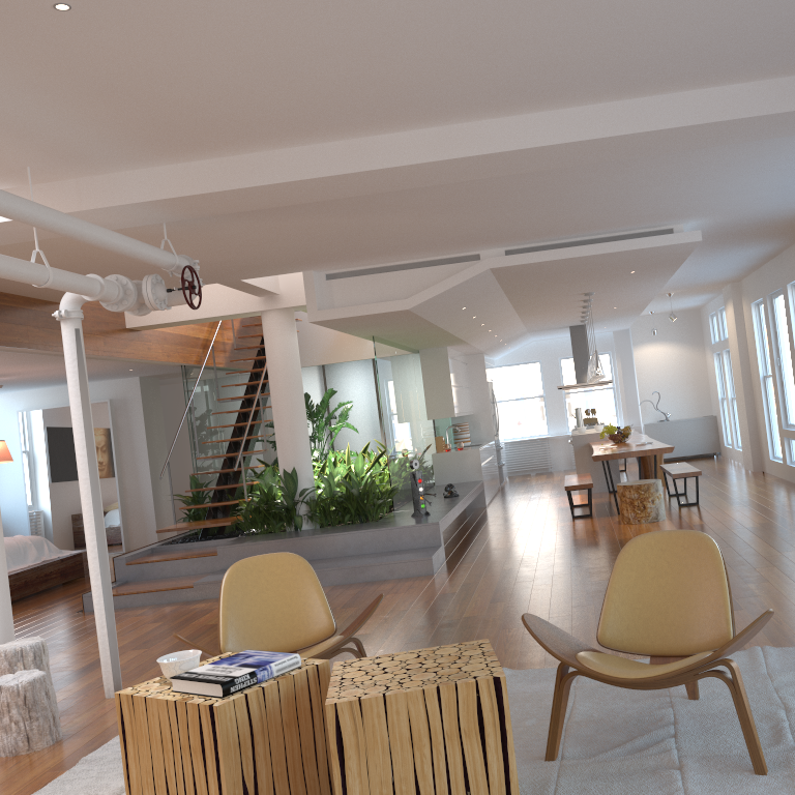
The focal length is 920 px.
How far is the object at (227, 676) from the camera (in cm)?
314.5
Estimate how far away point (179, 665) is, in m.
3.20
